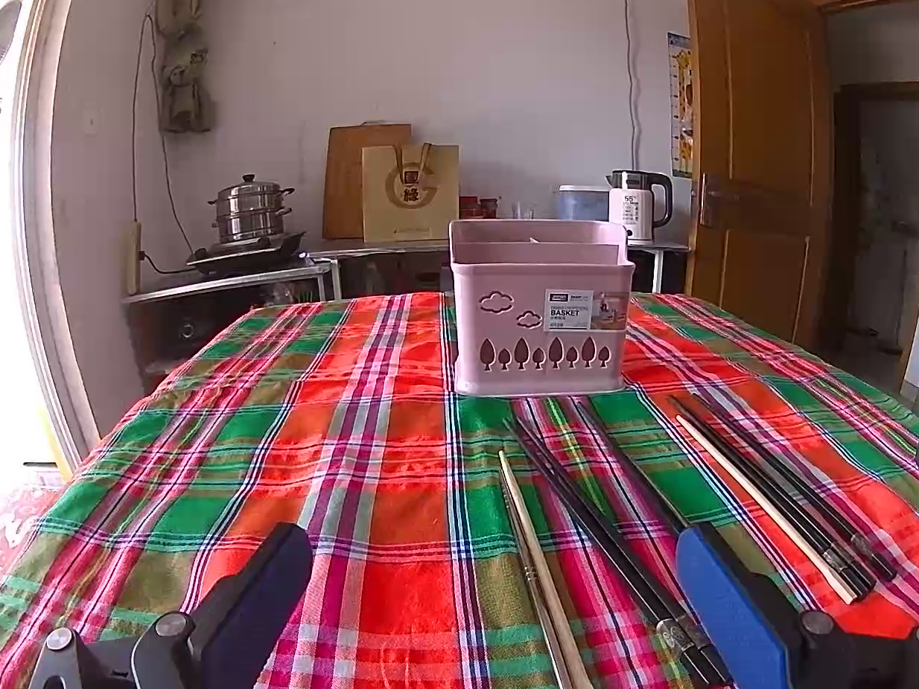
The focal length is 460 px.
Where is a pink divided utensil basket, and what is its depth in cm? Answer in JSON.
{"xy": [540, 289], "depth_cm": 34.8}
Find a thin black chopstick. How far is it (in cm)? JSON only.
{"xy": [664, 611], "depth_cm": 17.7}
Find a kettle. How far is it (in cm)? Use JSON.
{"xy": [631, 199], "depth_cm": 127.0}
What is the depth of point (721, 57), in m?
1.10
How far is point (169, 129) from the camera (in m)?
1.17
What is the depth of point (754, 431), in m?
0.32
